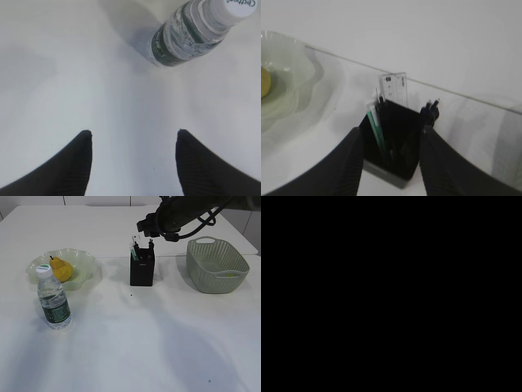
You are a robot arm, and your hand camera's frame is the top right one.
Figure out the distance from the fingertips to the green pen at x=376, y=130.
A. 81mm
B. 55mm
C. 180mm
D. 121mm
D
